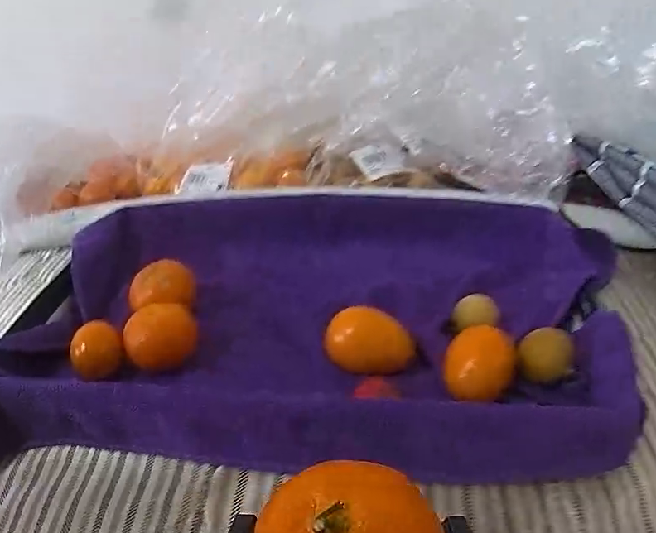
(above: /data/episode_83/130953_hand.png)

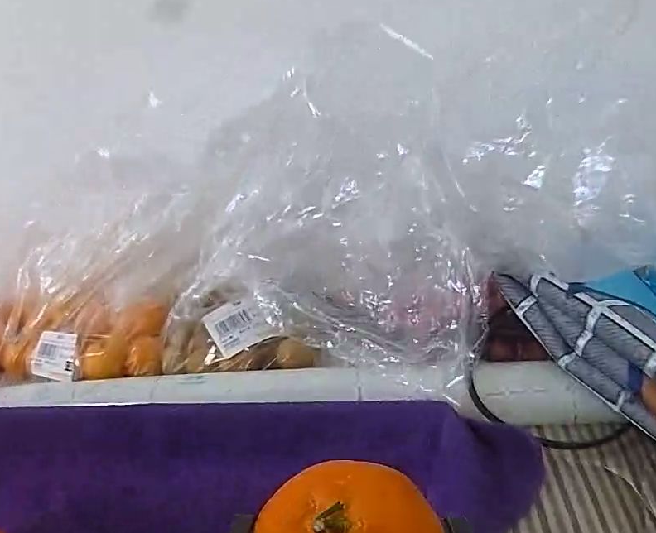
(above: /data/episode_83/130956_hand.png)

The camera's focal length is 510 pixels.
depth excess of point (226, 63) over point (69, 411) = 105 millimeters
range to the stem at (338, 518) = 85 millimeters
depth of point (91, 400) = 278 millimeters
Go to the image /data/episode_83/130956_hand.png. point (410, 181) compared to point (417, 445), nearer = point (417, 445)
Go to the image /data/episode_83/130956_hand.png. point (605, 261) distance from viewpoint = 209 millimeters
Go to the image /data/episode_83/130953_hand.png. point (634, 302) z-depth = 302 millimeters
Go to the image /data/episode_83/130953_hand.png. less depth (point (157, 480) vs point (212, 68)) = point (157, 480)
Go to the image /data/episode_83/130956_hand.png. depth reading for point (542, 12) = 354 millimeters
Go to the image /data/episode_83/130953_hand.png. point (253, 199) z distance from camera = 378 millimeters
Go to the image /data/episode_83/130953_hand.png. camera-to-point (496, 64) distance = 389 millimeters
